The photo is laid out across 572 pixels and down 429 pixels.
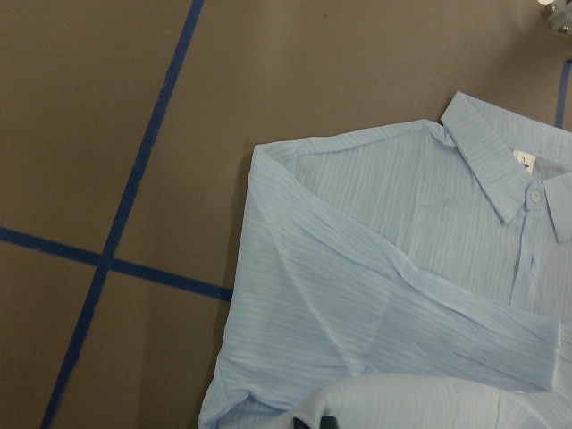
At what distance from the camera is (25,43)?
0.348m

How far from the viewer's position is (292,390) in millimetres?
341

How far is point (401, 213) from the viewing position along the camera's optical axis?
0.392 m

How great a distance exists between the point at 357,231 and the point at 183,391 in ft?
0.650

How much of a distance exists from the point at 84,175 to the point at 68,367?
150 mm

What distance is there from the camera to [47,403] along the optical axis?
12.00 inches

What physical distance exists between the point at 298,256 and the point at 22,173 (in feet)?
0.767

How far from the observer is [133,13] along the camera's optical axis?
37.3 centimetres

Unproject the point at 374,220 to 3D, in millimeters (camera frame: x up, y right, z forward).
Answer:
(-3, 81, 385)

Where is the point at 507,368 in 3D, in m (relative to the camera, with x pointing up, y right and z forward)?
(-0.140, 0.204, 0.383)

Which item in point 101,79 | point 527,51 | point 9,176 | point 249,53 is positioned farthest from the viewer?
point 527,51

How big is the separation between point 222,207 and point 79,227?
11.4 cm

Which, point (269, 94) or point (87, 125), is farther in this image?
point (269, 94)

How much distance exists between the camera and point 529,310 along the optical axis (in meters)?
0.398

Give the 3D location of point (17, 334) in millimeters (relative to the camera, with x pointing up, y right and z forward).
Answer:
(-88, -200, 308)

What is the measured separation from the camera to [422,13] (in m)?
0.439

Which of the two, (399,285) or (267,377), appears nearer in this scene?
(267,377)

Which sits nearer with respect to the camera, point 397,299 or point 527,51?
point 397,299

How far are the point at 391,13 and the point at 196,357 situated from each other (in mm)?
383

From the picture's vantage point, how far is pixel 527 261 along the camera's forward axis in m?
0.409

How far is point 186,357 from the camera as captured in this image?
0.331 metres

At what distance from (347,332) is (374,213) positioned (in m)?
0.111

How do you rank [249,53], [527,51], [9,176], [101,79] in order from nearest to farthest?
[9,176] → [101,79] → [249,53] → [527,51]
